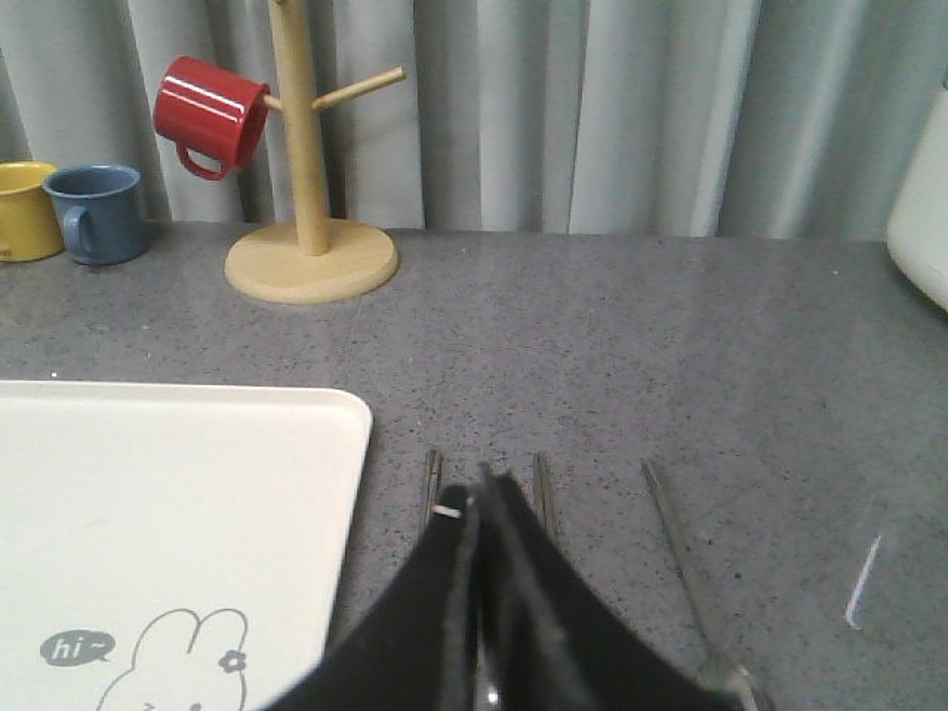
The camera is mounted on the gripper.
Query: what's the in-plane offset to the spoon from the tool tip's line
Result: right by 11.0 cm, down by 18.5 cm
Query: How far in front of the tool tip does the spoon sit along the gripper's axis, ignoring sideways offset?
Result: 15.6 cm
